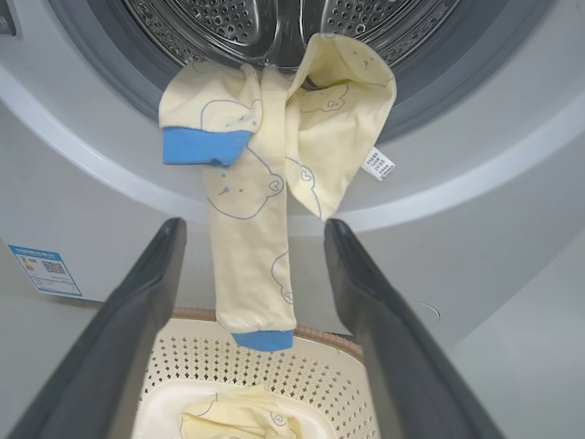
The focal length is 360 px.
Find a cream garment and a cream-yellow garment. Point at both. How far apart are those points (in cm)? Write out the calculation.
Cream garment: pixel (306, 147), depth ≈ 28.8 cm
Cream-yellow garment: pixel (235, 421), depth ≈ 40.3 cm
Gap in the image plane ≈ 30.6 cm
Depth gap = 40.3 - 28.8 = 11.5 cm
Distance = √(gap in the image plane² + depth gap²) = √(30.6² + 11.5²) = 32.7 cm
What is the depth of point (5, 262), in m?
0.557
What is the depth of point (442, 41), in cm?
25.1
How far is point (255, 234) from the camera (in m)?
0.308
